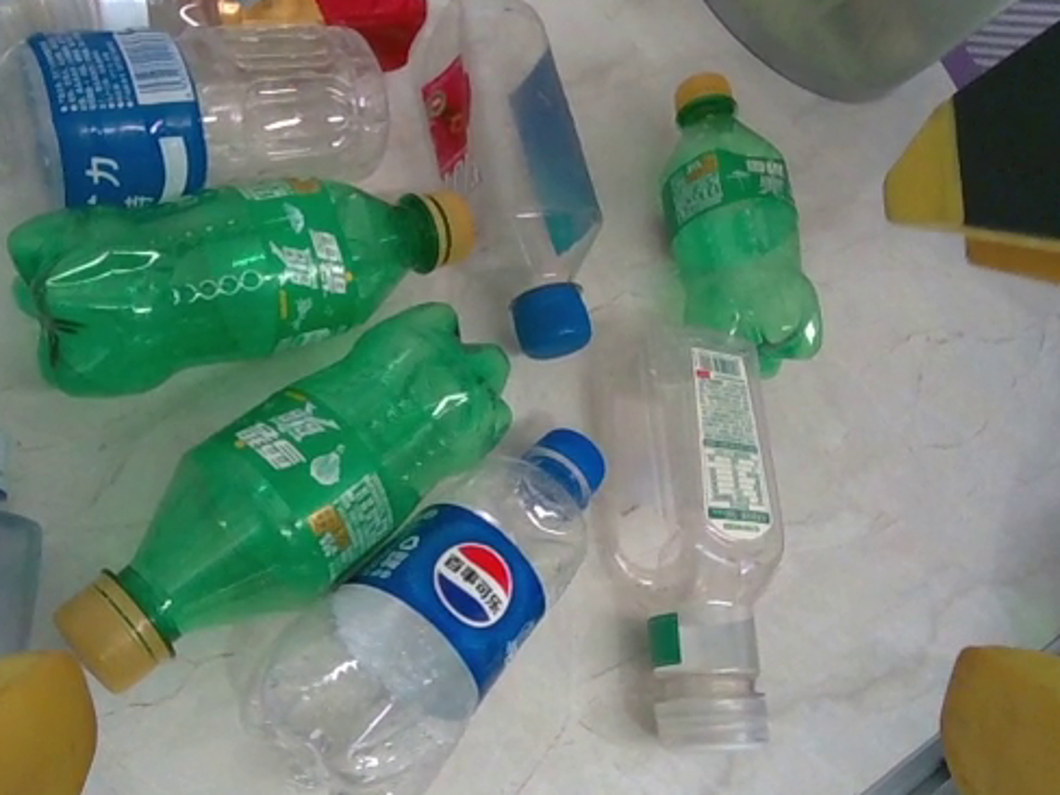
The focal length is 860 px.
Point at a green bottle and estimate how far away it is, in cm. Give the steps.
Location: (276, 507)
Endpoints: (233, 421), (341, 579)
Apparent span = √((341 - 233)² + (579 - 421)²) = 191 px
True span ≈ 5.8 cm
Depth = focal length × true span / apparent span = 860 × 5.8 / 191 = 26.1 cm
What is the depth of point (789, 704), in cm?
36.6
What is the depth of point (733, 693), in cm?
30.4
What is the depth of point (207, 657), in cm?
27.6
